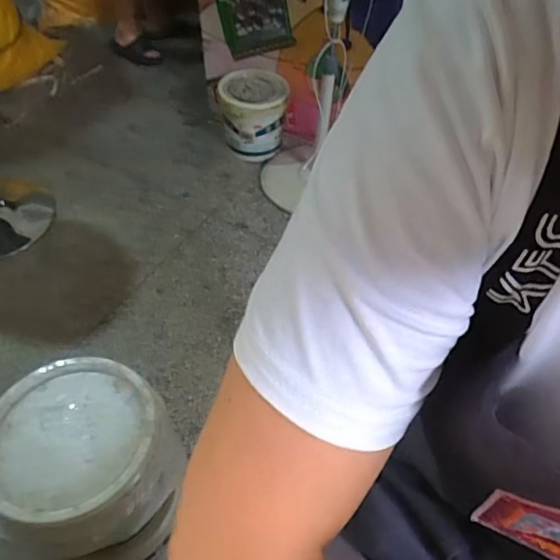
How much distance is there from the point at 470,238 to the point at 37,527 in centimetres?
66.8

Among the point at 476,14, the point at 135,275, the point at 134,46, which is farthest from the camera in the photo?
the point at 134,46

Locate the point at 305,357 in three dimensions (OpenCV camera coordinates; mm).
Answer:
(10, 30, 199)

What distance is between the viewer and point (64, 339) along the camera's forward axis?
1436 mm

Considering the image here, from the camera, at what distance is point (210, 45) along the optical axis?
1.883m

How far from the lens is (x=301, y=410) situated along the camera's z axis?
20.3cm

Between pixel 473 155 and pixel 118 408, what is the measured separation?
70.0cm

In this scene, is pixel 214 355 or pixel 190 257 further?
pixel 190 257

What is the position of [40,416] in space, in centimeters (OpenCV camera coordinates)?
(-34.9, 19.9, 74.3)

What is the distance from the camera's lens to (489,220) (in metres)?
0.173

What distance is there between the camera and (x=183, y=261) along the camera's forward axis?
1.562 m

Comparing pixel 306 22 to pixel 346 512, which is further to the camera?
pixel 306 22

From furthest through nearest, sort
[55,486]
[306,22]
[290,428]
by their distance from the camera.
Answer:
[306,22]
[55,486]
[290,428]

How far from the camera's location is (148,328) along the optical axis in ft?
4.585

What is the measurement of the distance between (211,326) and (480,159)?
1275 millimetres

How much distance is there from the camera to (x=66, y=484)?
68.1 centimetres

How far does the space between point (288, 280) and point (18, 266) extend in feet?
5.036

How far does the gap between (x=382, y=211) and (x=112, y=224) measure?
1566 millimetres

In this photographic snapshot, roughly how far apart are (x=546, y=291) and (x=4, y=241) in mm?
1759

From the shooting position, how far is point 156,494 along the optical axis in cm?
75.3

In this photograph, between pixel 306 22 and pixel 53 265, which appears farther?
pixel 306 22

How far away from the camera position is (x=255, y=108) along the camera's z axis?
1719 mm

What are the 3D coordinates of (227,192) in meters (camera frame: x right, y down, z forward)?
(-0.183, -0.304, 1.773)
